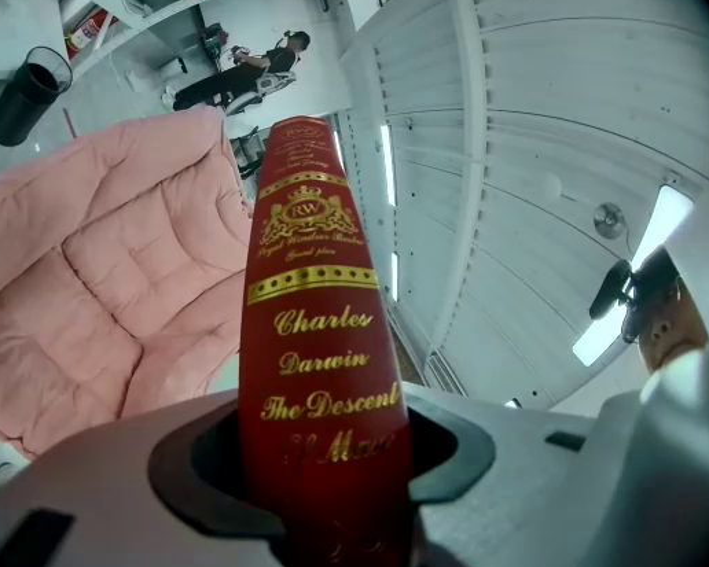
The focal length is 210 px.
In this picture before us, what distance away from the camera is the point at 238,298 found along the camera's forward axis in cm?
57.9

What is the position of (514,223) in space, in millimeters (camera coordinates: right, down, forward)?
(1561, -578, 1770)

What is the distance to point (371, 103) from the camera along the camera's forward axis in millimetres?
2848

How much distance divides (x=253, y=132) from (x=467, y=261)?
4312mm

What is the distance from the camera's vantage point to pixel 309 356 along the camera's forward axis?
7.4 cm

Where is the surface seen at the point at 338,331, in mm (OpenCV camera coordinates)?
(-6, 19, 80)

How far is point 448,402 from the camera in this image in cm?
8.4

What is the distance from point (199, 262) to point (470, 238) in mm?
2682

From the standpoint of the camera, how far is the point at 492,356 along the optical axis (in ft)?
8.42

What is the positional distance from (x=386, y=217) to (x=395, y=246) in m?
0.69

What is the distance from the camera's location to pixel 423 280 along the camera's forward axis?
3963 millimetres

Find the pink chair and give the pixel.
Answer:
(92,280)

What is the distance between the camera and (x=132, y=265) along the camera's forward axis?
0.36 m

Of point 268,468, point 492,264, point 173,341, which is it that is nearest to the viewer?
point 268,468

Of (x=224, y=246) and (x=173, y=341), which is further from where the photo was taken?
(x=224, y=246)

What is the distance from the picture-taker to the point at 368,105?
3.26m

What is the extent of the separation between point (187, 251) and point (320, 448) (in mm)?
644

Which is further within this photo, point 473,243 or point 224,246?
point 473,243
